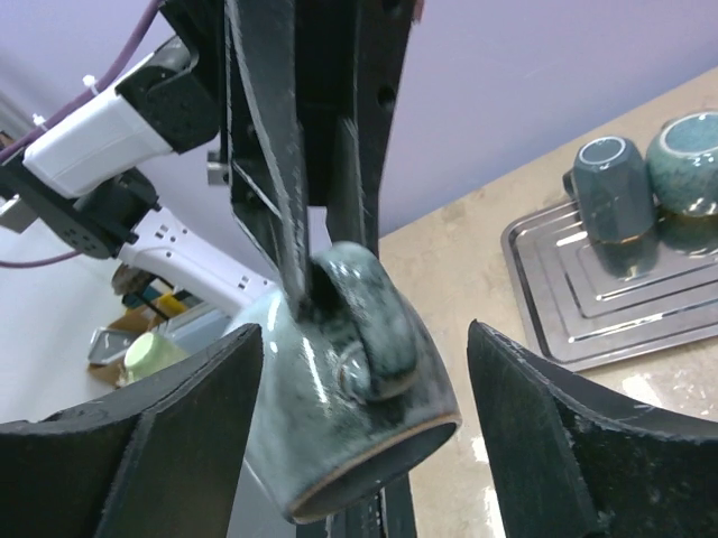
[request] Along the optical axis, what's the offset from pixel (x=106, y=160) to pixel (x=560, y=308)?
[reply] about 16.7 centimetres
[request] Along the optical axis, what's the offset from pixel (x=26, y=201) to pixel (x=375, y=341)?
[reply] about -28.6 centimetres
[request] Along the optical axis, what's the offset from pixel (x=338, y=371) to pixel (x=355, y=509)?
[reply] about 34.9 centimetres
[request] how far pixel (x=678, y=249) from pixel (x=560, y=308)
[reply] about 14.4 centimetres
